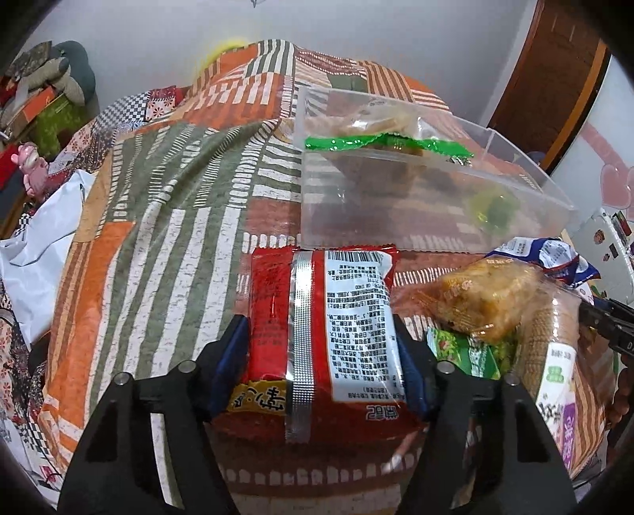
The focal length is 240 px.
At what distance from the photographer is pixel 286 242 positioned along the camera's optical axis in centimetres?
16.6

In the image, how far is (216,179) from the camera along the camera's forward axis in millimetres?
187

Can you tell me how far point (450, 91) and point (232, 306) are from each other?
2.130 meters

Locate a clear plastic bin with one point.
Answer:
[377,206]

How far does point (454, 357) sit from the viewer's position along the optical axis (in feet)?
0.352

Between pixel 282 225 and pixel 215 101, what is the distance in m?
0.322

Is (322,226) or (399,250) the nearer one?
(322,226)

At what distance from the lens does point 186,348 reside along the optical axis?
11.2 cm

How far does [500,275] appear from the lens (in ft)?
0.383

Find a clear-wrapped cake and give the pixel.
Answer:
[487, 297]

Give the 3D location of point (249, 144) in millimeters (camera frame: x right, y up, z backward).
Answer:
(-70, 114, -222)

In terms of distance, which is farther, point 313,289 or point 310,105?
point 310,105

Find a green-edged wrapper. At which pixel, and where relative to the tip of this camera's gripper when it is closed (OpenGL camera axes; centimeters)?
[357, 144], offset (1.8, 8.5, 2.9)

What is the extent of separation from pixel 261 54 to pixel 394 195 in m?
0.592

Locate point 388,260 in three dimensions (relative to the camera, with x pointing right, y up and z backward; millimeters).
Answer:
(38, -2, -127)

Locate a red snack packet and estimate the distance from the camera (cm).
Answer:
(277, 301), 10.5 cm

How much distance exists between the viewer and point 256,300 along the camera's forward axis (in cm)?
10.7

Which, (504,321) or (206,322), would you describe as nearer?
(504,321)

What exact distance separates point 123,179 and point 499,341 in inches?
13.98

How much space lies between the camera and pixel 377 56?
1.121 meters

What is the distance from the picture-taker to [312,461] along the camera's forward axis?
8.0 centimetres
